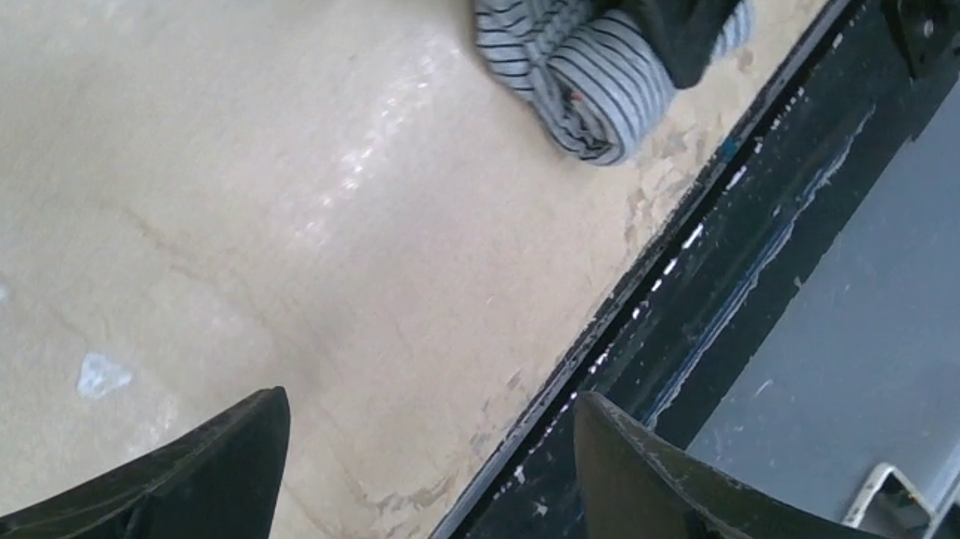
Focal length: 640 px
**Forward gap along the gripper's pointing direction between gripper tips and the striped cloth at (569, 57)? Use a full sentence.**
In the gripper's forward direction, the gap from the tips to the striped cloth at (569, 57) measures 17.1 cm.

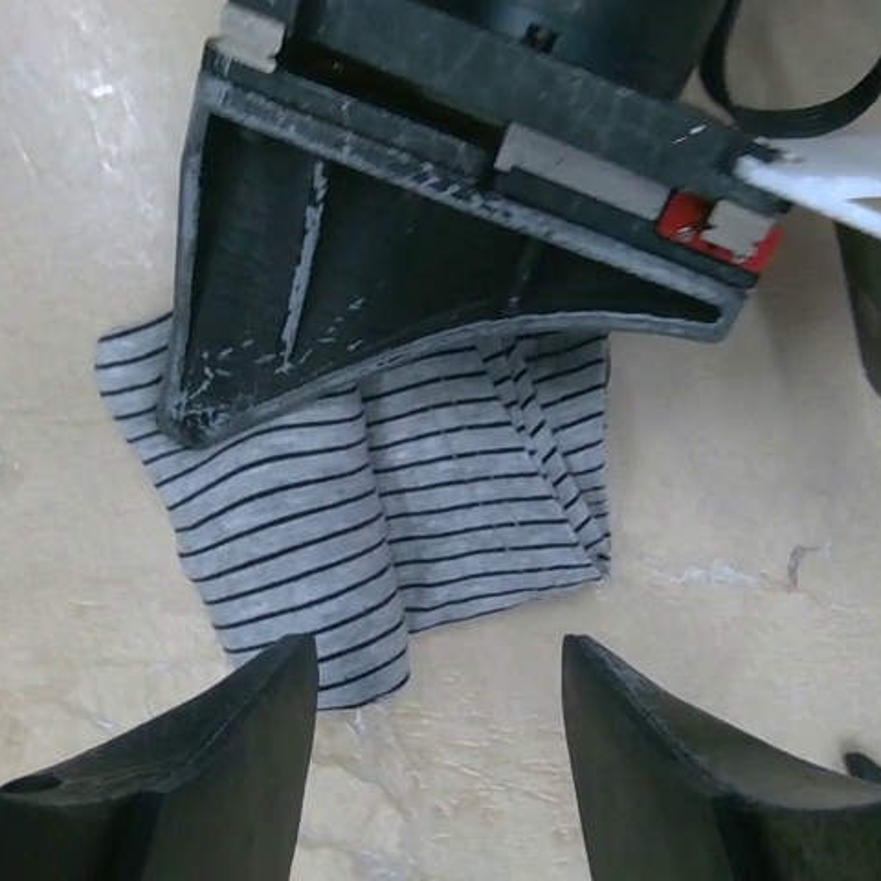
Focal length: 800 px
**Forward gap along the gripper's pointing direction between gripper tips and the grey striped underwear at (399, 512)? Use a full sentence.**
In the gripper's forward direction, the gap from the tips to the grey striped underwear at (399, 512) measures 5.4 cm.

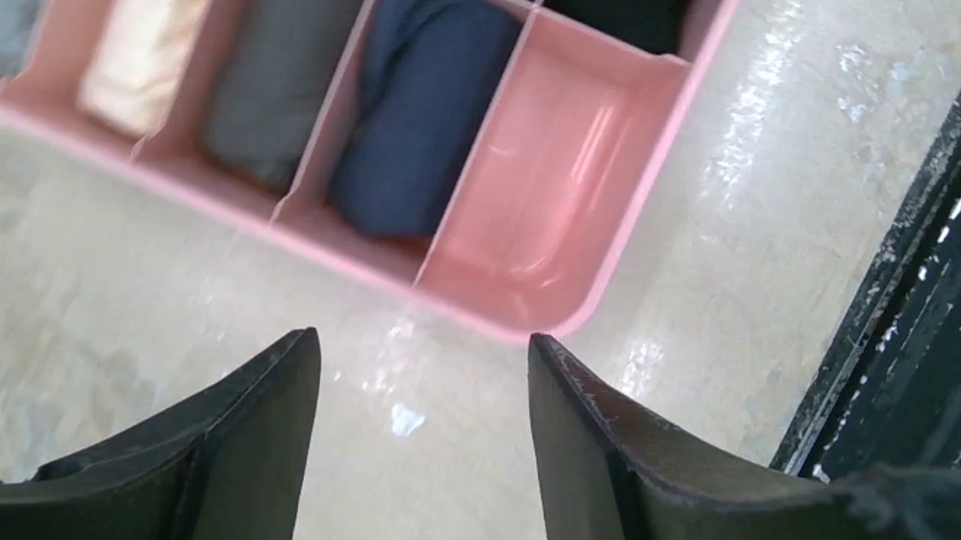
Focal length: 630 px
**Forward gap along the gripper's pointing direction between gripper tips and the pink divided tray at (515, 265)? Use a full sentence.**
In the gripper's forward direction, the gap from the tips to the pink divided tray at (515, 265) measures 11.8 cm.

